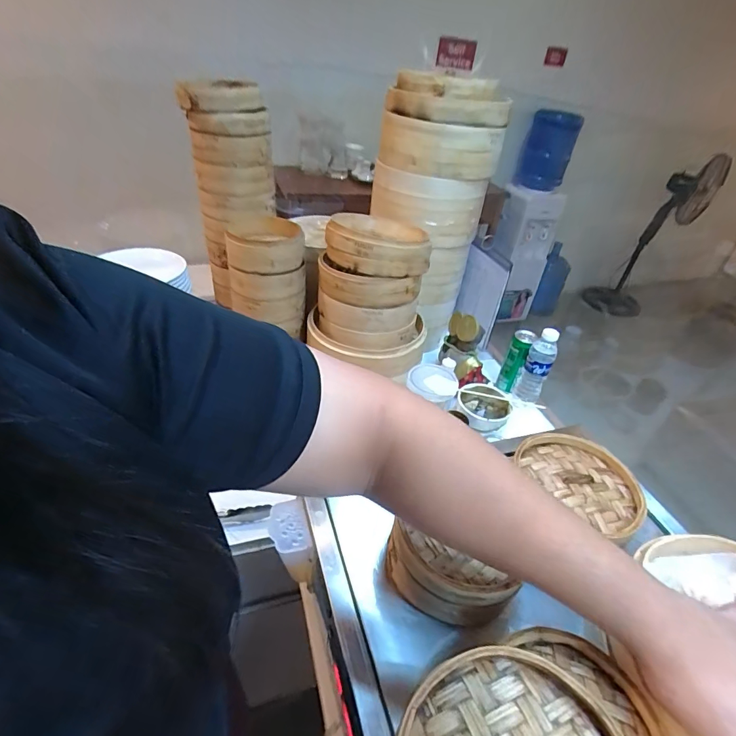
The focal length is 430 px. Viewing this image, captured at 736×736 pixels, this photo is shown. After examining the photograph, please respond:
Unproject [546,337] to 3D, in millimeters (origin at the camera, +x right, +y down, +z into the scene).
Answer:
(361, -62, 868)

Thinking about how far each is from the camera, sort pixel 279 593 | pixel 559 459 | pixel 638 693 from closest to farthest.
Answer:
pixel 638 693
pixel 559 459
pixel 279 593

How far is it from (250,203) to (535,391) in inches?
28.10

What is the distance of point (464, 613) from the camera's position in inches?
17.25

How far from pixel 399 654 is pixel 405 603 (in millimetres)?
50

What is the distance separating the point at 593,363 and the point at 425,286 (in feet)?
1.41

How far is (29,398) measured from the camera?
0.571 ft

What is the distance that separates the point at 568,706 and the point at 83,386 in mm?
352

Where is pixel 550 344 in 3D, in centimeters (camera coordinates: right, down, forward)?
(37.0, -4.7, 86.9)

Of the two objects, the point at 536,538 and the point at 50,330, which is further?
the point at 536,538

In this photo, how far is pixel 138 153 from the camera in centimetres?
88.7

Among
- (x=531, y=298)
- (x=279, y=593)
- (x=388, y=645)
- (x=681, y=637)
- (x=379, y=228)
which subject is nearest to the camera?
(x=681, y=637)

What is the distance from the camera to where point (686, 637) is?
300mm

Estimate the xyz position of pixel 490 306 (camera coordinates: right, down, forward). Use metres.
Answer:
(0.299, -0.150, 1.044)

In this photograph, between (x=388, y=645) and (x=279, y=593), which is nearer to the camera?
(x=388, y=645)

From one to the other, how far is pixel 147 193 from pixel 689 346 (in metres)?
1.44

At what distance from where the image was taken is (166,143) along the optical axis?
0.84 meters

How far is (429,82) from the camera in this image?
75.8cm

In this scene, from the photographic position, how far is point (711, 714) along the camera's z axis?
0.926ft

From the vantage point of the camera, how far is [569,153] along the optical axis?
6.803 ft

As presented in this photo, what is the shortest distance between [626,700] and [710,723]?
0.250ft

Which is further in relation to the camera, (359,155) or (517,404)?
(359,155)

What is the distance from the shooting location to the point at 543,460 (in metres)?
0.55
